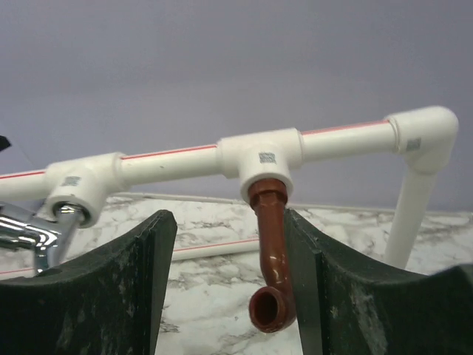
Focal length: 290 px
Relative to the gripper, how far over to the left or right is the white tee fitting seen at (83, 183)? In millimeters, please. Left 110 millimeters.
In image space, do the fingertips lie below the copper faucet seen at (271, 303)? No.
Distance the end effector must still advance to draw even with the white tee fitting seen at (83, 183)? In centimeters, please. Around 5.6 centimeters.
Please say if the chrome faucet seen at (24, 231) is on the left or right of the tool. Left.
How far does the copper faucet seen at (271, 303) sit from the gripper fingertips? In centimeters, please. Around 4.7 centimeters.
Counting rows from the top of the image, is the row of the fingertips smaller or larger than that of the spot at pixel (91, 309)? Smaller.
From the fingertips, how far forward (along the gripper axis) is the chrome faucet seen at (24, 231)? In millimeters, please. Around 10 millimeters.
